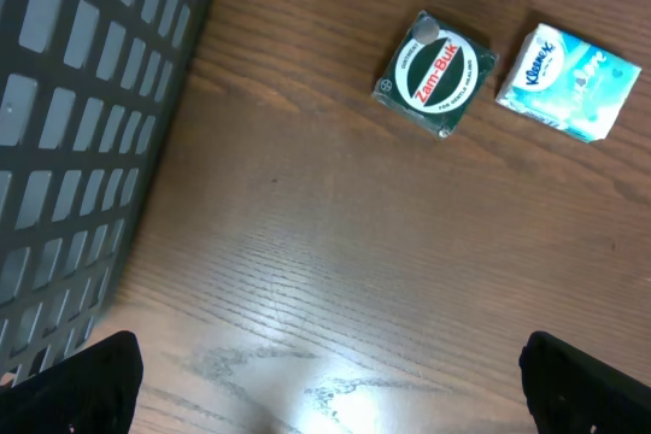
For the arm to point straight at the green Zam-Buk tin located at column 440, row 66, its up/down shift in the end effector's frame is 48 millimetres up.
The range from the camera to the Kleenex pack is 257 millimetres.
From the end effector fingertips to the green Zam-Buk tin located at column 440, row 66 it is 229 millimetres.
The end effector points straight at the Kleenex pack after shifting 161 millimetres to the right and 40 millimetres up.
